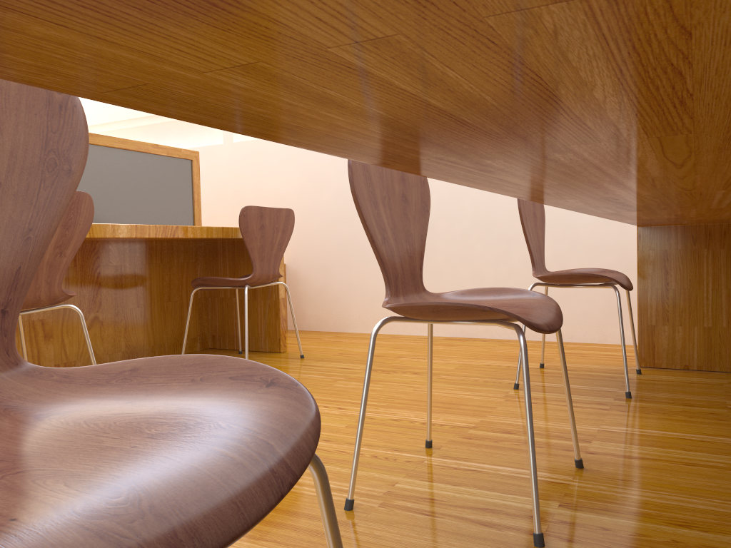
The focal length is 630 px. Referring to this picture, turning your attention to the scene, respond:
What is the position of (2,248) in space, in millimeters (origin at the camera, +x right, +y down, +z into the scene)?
(-332, -23, 578)

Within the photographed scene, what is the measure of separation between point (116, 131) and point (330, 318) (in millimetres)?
2448

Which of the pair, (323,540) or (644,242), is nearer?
(323,540)

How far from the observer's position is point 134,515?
13.3 inches

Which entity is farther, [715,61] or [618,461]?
[618,461]

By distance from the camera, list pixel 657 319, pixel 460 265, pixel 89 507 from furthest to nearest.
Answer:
pixel 460 265 > pixel 657 319 > pixel 89 507

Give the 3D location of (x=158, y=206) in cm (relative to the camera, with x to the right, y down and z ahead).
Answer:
(-99, -32, 304)

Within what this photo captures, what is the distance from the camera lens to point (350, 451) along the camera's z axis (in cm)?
156

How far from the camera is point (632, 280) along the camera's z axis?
304 centimetres

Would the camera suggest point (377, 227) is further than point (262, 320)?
No

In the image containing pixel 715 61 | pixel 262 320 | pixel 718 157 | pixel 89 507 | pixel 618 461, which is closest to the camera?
pixel 715 61

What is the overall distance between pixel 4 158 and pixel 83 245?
2182 millimetres

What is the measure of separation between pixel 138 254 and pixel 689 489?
93.5 inches

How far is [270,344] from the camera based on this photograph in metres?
3.10

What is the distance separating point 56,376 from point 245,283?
2087 mm

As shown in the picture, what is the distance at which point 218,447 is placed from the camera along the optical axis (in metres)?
0.43

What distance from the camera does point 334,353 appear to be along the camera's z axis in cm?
303

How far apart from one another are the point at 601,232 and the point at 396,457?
79.7 inches

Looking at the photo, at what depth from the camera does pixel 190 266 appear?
3165mm

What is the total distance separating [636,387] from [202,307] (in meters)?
2.07

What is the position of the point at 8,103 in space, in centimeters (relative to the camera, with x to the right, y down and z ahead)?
(-34, -16, 60)

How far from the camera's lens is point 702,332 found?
2.39m

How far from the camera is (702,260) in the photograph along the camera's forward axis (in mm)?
2382
